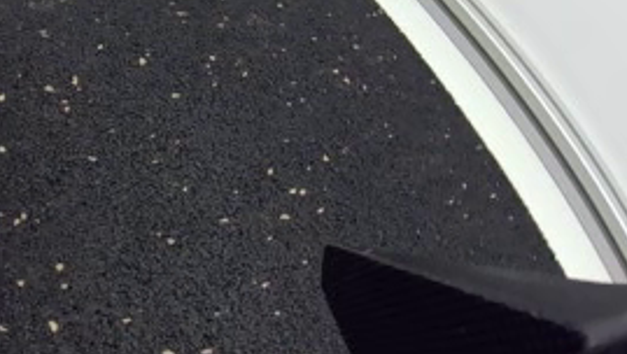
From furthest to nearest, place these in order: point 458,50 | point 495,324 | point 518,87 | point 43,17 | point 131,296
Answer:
point 458,50 → point 518,87 → point 43,17 → point 131,296 → point 495,324

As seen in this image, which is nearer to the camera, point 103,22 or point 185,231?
point 185,231

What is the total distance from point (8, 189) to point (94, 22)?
151 mm

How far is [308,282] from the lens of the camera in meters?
0.30

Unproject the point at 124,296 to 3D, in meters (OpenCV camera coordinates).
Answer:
(-0.094, 0.064, 0.256)

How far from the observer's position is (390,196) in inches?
14.30

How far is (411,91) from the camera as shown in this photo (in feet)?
1.43

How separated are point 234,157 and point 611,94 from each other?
1.206 feet

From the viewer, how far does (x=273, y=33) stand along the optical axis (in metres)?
0.41

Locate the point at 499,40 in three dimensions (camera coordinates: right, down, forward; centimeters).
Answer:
(19.5, -12.9, 50.5)

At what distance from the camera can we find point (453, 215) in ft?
1.24

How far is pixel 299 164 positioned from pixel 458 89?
0.713 feet

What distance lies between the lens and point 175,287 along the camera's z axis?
27.1 centimetres

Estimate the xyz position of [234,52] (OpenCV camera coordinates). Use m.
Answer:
(-0.057, -0.092, 0.381)

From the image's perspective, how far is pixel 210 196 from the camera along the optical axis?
308 millimetres

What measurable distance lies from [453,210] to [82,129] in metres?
0.26

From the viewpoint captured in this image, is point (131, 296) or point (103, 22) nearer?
point (131, 296)

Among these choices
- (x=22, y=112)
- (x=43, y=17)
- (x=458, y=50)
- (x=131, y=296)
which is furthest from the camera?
(x=458, y=50)

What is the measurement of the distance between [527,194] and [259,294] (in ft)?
0.90

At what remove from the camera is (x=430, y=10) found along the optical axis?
547 mm

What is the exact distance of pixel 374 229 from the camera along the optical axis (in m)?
0.34

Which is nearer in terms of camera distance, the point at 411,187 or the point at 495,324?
the point at 495,324

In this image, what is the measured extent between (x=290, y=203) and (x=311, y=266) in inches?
1.66
